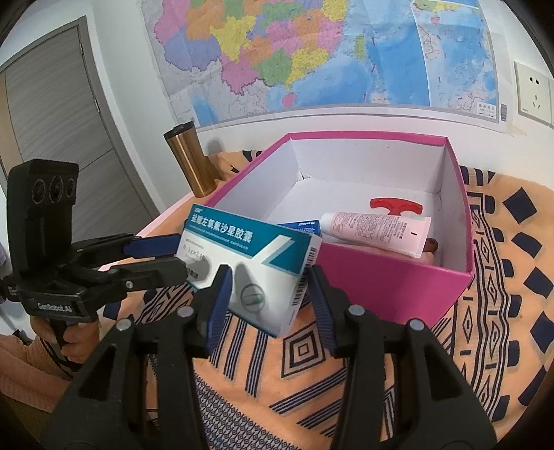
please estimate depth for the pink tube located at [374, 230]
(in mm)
It's roughly 217 millimetres from the lens.
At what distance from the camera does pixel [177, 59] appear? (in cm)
It's roughly 47.7 centimetres from the lens.
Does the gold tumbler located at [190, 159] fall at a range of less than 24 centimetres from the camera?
nope
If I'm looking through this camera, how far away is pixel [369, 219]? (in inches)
Looks like 9.1 inches.
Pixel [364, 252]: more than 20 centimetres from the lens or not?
nope
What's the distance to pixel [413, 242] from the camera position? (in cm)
Looks like 17.9 centimetres.
